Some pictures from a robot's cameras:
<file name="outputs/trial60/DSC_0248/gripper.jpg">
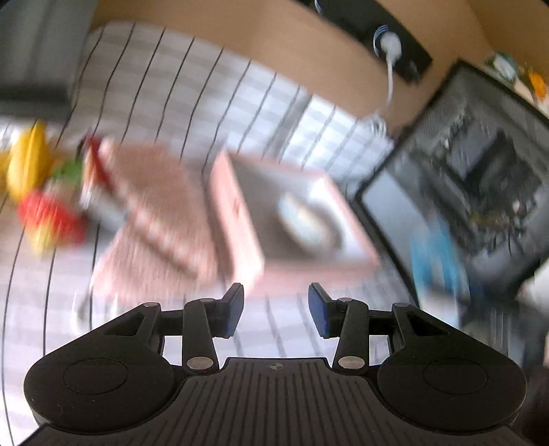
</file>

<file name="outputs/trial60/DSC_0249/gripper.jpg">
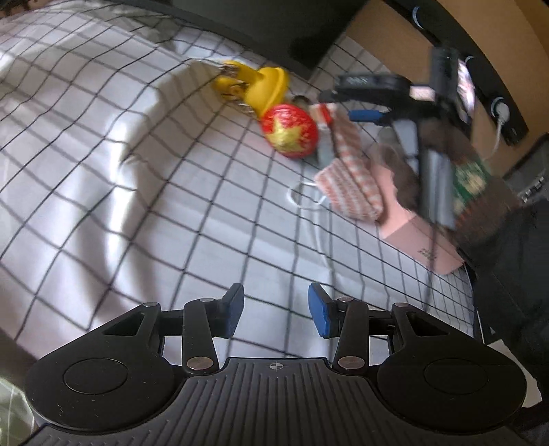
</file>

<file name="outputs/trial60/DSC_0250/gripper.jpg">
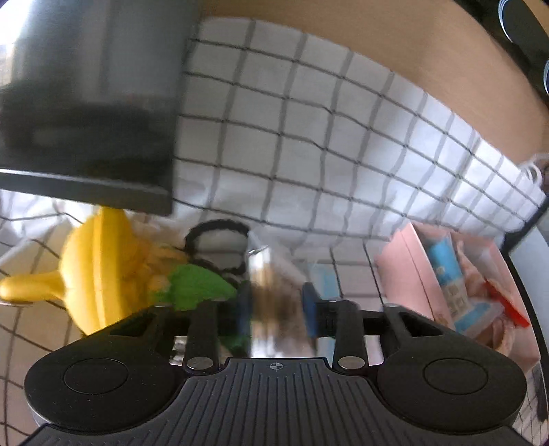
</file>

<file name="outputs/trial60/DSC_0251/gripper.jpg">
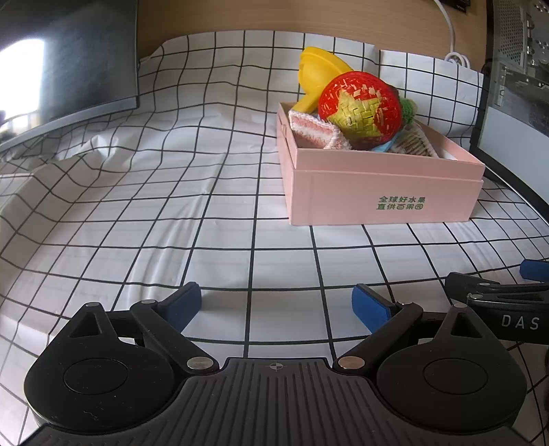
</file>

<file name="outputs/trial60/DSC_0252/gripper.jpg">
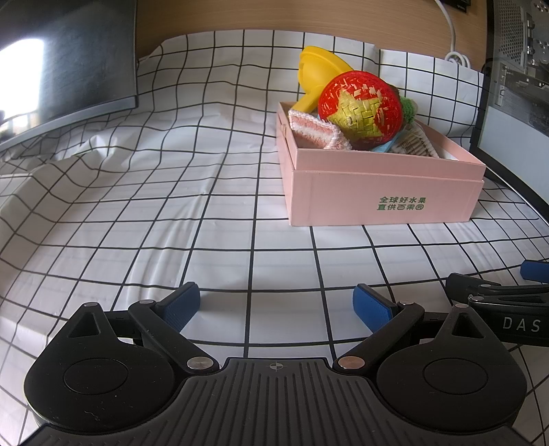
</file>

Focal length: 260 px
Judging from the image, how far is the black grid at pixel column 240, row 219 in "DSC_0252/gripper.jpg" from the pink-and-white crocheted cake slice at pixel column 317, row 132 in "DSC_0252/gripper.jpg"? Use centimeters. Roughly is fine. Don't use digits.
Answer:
Ten centimetres
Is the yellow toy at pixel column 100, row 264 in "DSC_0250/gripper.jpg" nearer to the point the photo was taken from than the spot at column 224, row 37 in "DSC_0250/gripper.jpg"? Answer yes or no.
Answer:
Yes
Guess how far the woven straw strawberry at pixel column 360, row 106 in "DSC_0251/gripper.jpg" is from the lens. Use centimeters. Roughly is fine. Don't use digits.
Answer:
Eighteen centimetres
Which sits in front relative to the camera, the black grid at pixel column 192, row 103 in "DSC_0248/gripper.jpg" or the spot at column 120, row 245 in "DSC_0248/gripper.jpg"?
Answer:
The spot at column 120, row 245 in "DSC_0248/gripper.jpg"
